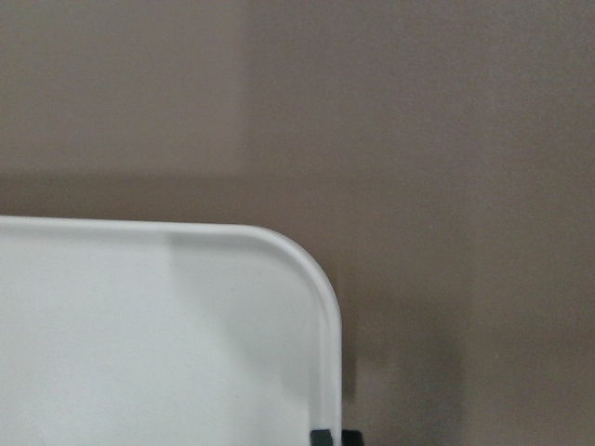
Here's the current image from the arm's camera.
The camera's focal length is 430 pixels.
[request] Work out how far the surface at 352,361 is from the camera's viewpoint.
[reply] 17.4 cm.
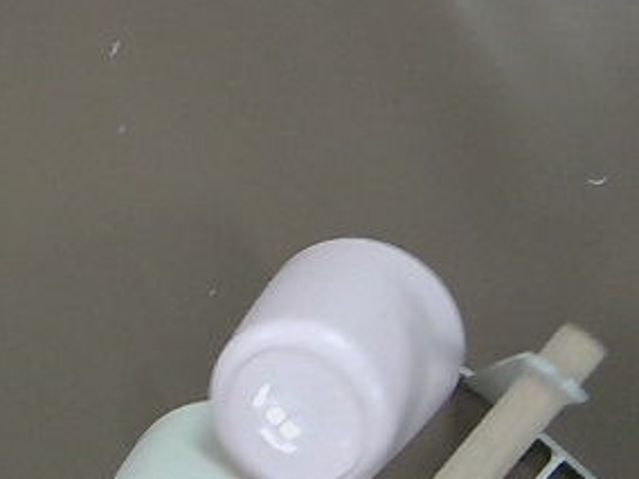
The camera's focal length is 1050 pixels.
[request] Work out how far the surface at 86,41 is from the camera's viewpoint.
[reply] 50.6 cm.
